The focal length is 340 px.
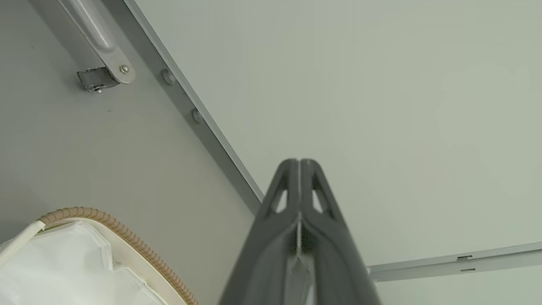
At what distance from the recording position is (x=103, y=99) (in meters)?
0.616

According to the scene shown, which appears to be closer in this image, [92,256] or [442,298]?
[92,256]

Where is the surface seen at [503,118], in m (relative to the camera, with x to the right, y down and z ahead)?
(0.422, -0.062, 0.578)

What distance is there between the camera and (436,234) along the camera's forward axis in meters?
0.786

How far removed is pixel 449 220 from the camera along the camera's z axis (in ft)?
2.474

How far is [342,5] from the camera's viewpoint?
0.541 meters

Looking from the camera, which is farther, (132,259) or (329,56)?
(329,56)

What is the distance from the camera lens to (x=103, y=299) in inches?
17.66

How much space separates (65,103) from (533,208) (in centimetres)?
92.4

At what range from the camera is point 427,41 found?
0.537 metres

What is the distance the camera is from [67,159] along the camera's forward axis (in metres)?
0.532

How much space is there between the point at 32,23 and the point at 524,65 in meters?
0.794

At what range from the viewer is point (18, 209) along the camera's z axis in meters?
0.455

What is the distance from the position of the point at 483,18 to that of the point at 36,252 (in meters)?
0.681

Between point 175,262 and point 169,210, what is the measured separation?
4.00 inches

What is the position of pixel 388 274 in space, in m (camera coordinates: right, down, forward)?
(0.331, 0.343, 0.920)

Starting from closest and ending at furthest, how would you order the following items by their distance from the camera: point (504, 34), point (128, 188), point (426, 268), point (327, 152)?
1. point (504, 34)
2. point (128, 188)
3. point (327, 152)
4. point (426, 268)

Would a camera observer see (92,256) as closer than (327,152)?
Yes

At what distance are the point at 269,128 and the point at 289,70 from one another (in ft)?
0.458

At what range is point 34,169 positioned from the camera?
0.487 meters

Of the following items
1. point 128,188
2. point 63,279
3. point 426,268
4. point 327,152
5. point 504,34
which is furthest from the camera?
point 426,268

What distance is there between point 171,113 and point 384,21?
47.9 centimetres

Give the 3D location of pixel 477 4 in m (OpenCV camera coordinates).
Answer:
(0.313, -0.225, 0.483)
